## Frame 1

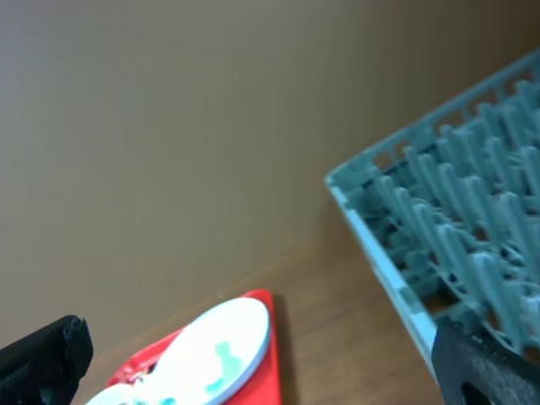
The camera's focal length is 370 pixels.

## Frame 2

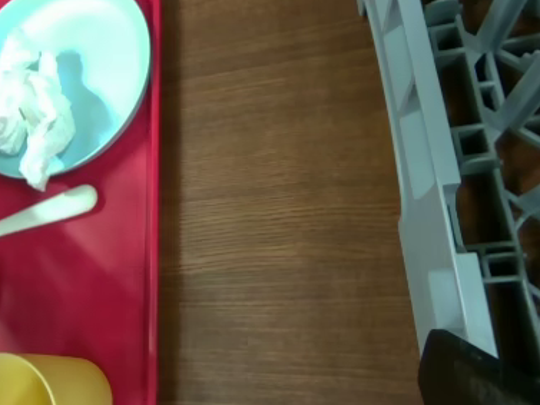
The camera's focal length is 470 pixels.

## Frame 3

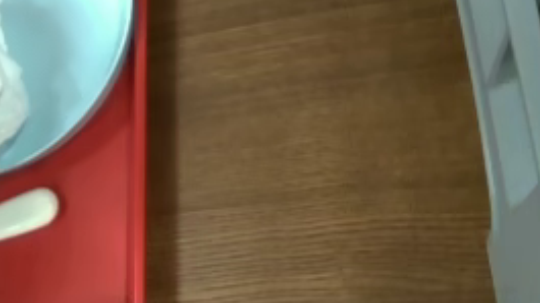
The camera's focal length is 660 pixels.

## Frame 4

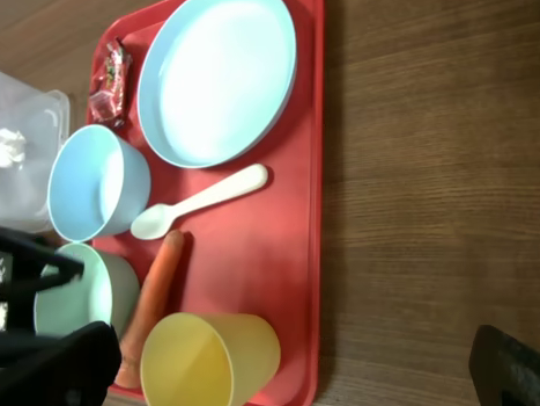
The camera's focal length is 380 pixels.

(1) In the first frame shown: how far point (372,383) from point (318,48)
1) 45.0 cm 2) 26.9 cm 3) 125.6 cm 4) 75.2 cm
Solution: 1
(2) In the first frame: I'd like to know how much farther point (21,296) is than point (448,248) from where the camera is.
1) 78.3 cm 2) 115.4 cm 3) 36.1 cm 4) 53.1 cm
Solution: 3
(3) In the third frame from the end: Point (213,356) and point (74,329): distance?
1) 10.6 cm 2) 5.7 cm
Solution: 1
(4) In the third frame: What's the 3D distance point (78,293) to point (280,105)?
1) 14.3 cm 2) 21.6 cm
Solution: 1
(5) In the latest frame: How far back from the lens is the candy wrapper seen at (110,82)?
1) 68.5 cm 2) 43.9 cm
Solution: 2
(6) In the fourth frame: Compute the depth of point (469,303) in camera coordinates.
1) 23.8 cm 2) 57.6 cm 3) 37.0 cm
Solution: 1
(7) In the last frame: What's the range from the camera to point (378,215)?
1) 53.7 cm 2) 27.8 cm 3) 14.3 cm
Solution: 2
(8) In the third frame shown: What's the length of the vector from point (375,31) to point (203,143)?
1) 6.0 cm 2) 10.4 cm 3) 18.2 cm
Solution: 2
